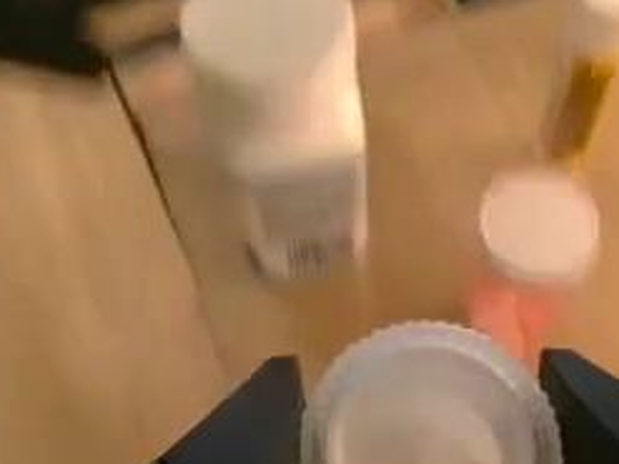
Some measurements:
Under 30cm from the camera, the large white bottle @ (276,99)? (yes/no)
yes
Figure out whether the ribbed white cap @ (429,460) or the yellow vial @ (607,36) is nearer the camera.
ribbed white cap
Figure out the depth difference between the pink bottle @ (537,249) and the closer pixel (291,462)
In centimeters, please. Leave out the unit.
8.6
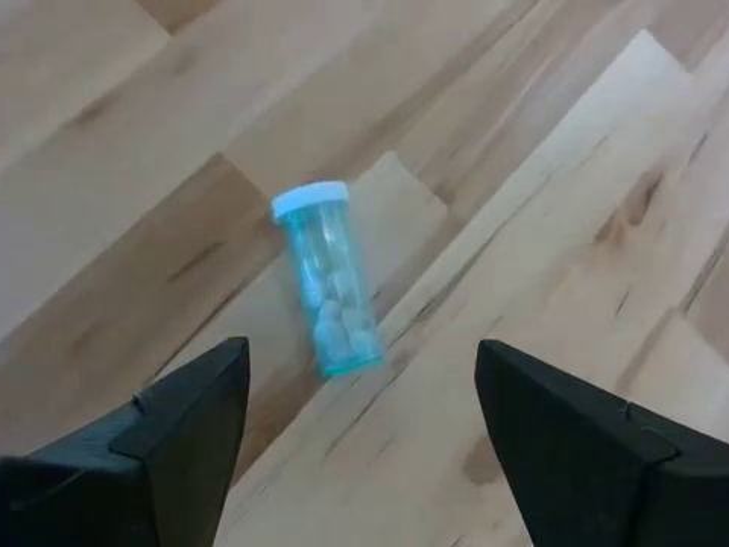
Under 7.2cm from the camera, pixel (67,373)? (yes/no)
no
